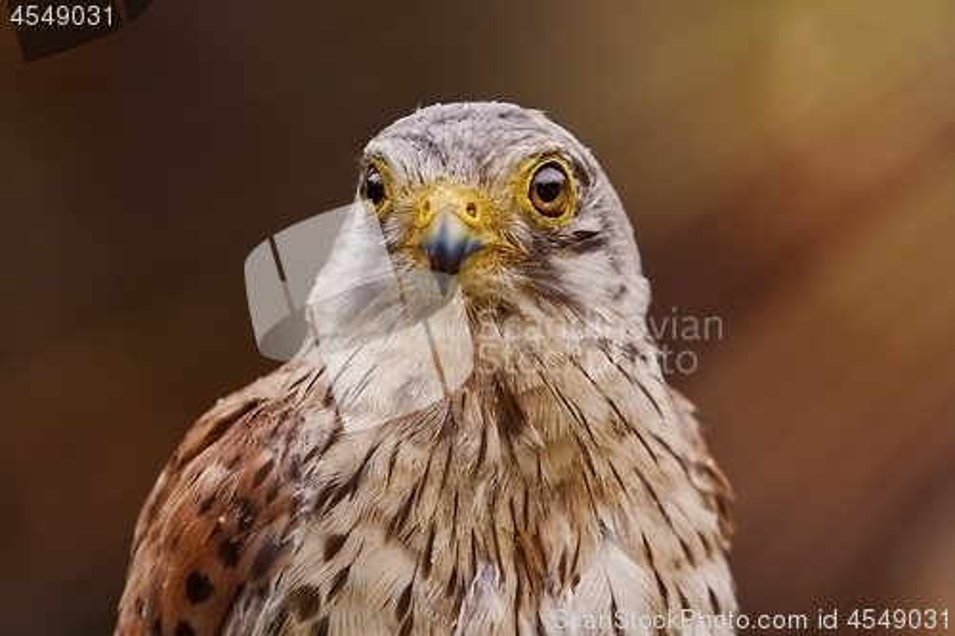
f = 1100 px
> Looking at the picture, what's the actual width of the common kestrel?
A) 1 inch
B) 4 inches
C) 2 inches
B
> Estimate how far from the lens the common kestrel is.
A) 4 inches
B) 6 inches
B
